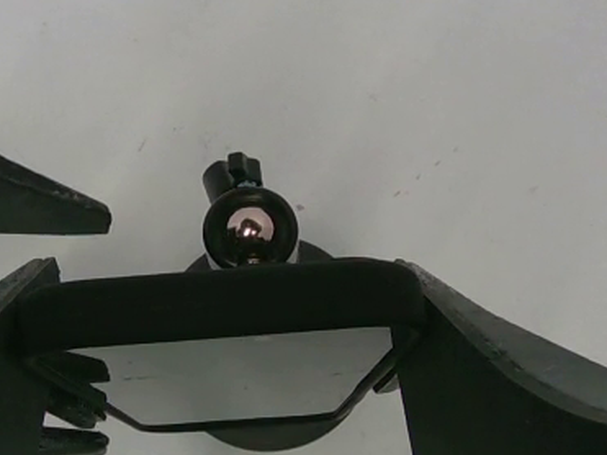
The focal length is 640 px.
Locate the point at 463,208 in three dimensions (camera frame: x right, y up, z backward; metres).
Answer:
(0.090, 0.011, -0.378)

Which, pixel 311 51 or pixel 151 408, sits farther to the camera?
pixel 311 51

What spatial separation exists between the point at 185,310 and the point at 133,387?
4.5 cm

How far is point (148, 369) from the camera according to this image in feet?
0.416

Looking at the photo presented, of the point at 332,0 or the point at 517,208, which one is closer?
the point at 517,208

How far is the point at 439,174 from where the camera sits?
386mm

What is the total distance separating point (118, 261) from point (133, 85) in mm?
121

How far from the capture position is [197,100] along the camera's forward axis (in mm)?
402

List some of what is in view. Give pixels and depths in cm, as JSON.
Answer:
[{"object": "phone", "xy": [220, 300], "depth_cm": 10.9}]

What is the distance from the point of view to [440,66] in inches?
16.34

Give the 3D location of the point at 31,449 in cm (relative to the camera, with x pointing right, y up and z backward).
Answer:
(-5.2, -4.3, -11.9)

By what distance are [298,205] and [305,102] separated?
2.80 inches

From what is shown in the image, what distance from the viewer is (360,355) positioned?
13.1 cm

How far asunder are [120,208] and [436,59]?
220 mm

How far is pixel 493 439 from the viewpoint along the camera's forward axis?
0.093 meters

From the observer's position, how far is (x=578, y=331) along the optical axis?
0.352 meters

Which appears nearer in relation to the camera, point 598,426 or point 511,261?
point 598,426

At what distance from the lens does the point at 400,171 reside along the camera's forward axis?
0.386 metres
